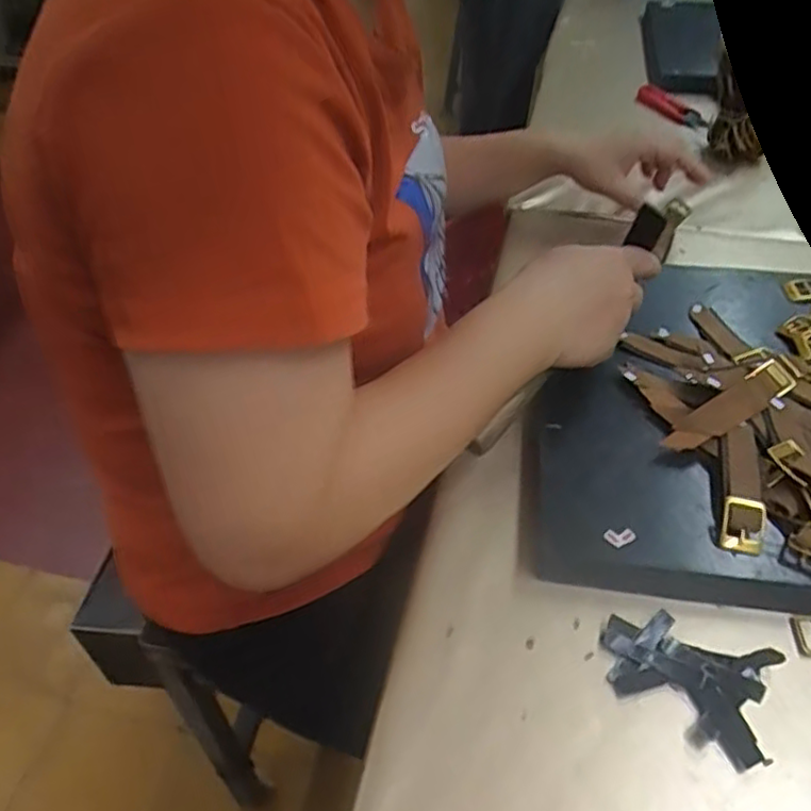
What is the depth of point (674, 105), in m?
0.83
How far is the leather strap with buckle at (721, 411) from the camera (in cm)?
46.2
